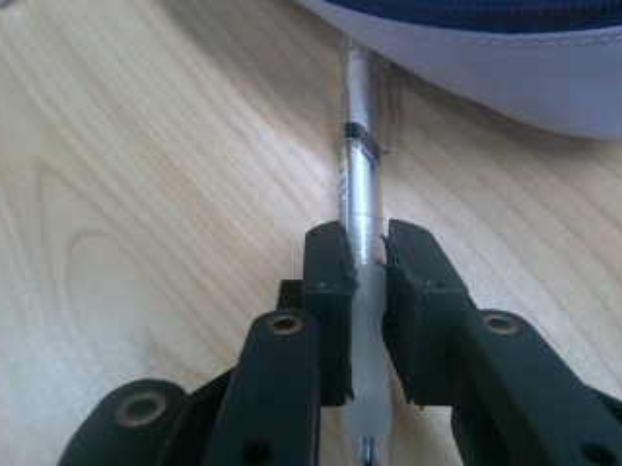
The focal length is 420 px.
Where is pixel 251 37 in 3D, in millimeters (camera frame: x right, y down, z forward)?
(-21, -69, 150)

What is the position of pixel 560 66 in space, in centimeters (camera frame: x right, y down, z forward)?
(5.6, -3.8, 9.3)

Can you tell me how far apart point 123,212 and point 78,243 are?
1.5cm

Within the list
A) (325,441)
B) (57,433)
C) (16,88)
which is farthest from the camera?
(16,88)

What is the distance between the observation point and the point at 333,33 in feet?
0.481

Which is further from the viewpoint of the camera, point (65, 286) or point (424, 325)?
point (65, 286)

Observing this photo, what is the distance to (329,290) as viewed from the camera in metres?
0.074

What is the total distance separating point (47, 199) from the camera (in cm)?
13.3

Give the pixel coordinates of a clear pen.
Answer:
(362, 185)

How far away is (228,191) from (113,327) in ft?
0.162

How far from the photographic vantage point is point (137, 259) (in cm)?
12.3

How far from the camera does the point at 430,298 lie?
0.072 metres

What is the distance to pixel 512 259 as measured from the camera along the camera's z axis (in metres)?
0.113

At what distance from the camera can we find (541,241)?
11.4cm

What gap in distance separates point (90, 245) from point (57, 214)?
0.016 m

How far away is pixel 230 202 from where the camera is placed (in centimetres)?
12.7

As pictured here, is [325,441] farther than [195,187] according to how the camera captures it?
No
